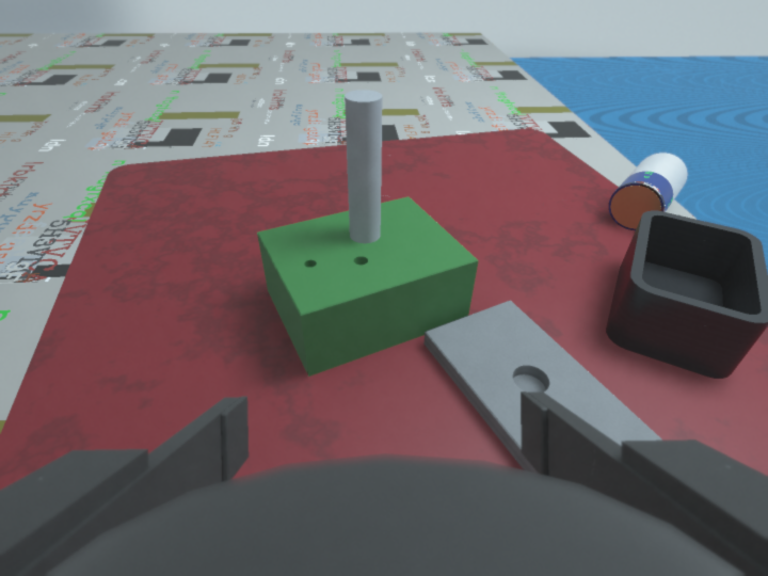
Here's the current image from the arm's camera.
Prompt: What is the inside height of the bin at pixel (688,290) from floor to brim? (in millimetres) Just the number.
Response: 31

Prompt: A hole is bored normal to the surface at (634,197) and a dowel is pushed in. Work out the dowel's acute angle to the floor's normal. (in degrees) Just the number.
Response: 90

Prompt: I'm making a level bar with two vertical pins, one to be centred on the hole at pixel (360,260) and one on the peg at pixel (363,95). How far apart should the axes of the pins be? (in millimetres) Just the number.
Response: 22

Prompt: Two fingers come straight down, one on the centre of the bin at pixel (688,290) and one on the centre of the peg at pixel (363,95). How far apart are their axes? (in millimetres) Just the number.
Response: 163

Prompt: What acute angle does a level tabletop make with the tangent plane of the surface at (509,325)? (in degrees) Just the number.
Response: 0

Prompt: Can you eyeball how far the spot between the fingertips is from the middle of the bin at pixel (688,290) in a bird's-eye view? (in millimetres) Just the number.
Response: 179

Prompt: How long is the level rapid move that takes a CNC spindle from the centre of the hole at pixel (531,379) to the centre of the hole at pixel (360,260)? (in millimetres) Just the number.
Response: 87

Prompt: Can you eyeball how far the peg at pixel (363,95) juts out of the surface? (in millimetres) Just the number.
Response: 67

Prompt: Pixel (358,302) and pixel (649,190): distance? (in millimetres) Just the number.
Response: 210

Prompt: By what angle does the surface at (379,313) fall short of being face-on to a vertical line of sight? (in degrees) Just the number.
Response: 90

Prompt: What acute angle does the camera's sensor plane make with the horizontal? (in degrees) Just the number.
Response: 50

